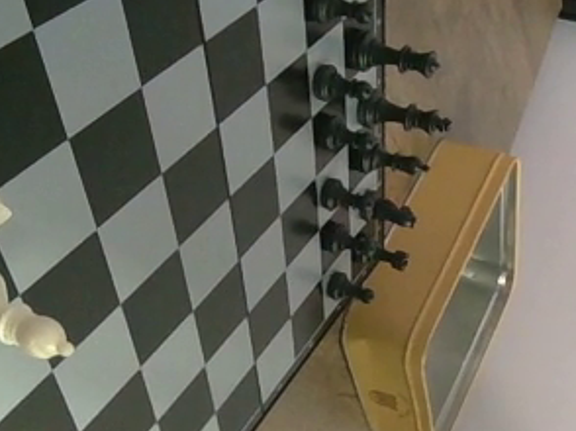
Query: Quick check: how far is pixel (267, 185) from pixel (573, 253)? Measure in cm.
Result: Approximately 54.7 centimeters.
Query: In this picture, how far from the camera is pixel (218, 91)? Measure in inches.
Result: Estimated at 10.7 inches.
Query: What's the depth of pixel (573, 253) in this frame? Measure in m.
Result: 0.773 meters.
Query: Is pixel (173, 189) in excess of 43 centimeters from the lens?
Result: no
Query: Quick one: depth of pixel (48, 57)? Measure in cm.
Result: It's 20.4 centimeters away.
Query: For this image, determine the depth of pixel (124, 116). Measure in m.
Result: 0.235 meters.
